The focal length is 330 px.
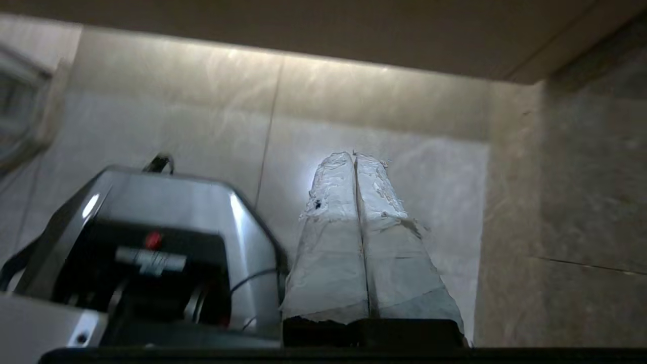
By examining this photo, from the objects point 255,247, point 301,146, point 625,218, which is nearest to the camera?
point 625,218

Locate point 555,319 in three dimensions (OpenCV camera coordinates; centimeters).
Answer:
(37.7, 22.4, 52.4)

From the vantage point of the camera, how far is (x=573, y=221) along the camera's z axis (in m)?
0.51

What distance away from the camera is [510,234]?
2.186 ft

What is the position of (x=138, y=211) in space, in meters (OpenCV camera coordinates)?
(-0.338, 0.051, 0.581)

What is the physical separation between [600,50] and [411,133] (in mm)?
402

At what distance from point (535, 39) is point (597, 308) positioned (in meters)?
0.42

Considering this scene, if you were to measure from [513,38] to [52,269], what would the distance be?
858 mm

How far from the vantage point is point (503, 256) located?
0.68 m

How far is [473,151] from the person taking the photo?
813mm

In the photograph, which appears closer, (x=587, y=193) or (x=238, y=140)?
(x=587, y=193)

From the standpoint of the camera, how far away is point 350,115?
85.0 cm

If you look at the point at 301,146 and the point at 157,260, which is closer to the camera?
the point at 157,260

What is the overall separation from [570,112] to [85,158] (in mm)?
1081

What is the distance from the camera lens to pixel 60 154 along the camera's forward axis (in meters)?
0.83

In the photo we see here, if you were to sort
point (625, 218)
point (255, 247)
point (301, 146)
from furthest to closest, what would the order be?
point (301, 146)
point (255, 247)
point (625, 218)

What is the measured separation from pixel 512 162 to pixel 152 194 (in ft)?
2.39

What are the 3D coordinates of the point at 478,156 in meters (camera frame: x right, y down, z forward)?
(0.384, -0.067, 0.809)

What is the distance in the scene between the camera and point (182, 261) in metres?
0.57

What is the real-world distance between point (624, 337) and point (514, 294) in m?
0.23

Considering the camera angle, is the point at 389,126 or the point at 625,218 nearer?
the point at 625,218

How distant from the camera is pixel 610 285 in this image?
1.428 ft

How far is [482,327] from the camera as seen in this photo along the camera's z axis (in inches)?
28.44
